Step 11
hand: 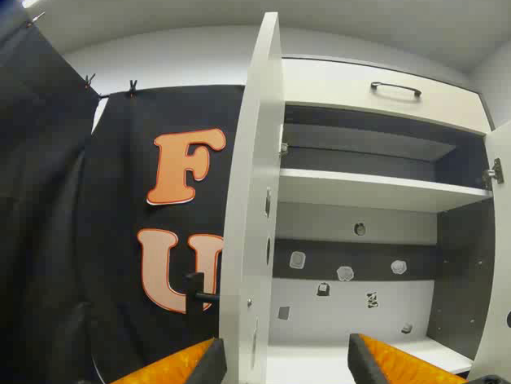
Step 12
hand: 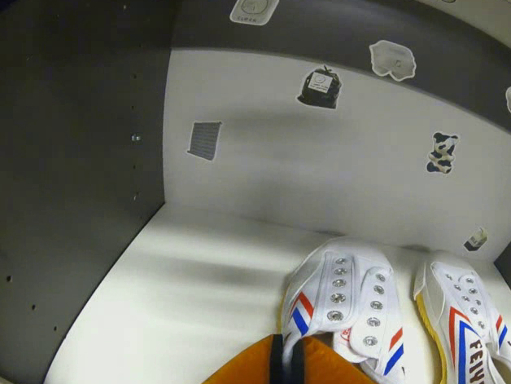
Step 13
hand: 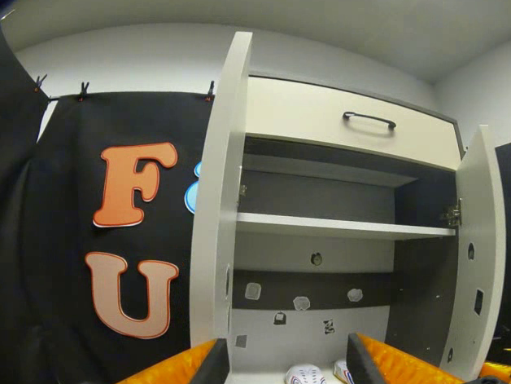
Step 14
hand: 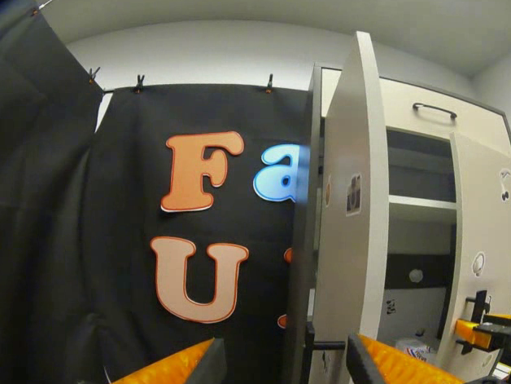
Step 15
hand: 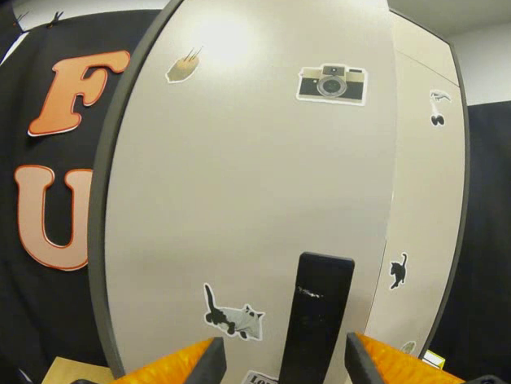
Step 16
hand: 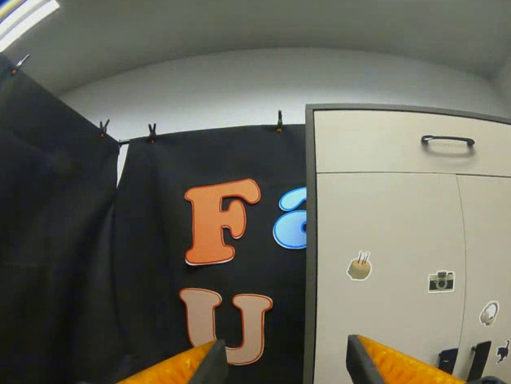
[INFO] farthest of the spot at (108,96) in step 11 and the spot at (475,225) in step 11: The spot at (108,96) in step 11
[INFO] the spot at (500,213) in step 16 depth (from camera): 307 mm
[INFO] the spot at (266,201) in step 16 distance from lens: 825 mm
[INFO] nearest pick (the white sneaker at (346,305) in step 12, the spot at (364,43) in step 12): The white sneaker at (346,305) in step 12
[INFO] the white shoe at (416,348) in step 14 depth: 449 mm
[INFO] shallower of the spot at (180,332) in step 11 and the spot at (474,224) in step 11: The spot at (474,224) in step 11
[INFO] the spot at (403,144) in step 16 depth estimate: 420 mm
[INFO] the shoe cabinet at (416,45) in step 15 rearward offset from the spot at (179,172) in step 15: 124 mm
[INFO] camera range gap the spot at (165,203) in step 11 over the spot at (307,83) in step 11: 354 mm
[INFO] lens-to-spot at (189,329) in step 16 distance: 718 mm
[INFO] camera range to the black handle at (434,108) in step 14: 461 mm
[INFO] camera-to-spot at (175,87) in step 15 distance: 220 mm
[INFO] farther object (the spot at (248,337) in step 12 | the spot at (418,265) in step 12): The spot at (418,265) in step 12
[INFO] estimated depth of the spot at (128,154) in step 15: 225 mm
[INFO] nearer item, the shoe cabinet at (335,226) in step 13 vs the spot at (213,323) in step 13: The spot at (213,323) in step 13
